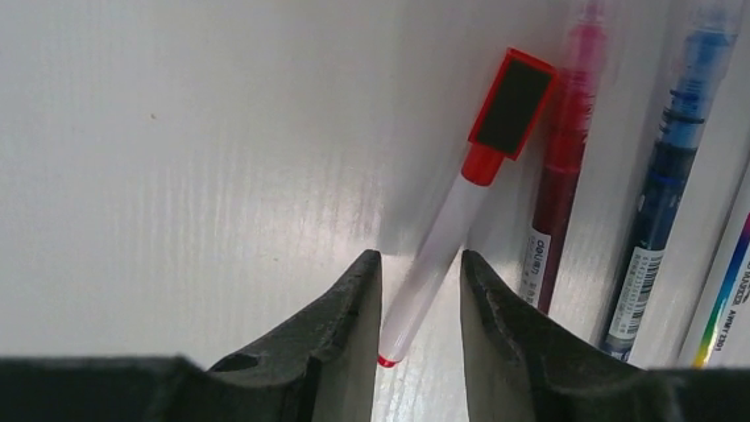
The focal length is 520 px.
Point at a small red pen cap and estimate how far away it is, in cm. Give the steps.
Location: (525, 79)
Endpoints: (478, 185), (535, 58)
Apparent size = sqrt((535 - 478)**2 + (185 - 58)**2) = 139 px
Physical size ~ 3.5 cm
Distance = focal length * physical size / apparent size = 520 * 3.5 / 139 = 13.1 cm
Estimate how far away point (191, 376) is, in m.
0.034
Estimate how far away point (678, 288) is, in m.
0.145
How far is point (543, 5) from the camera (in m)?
0.120
